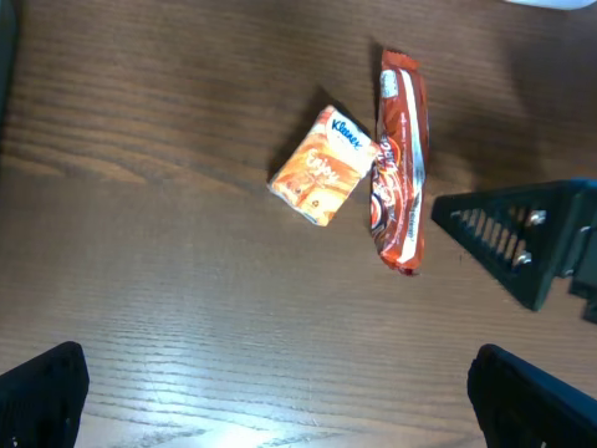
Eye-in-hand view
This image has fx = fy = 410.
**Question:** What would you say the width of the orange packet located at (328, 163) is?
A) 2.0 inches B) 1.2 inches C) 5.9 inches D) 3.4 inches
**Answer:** A

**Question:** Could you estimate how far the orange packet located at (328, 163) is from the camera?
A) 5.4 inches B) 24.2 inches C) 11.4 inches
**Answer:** C

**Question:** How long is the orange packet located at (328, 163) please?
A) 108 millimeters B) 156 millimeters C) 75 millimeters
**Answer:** C

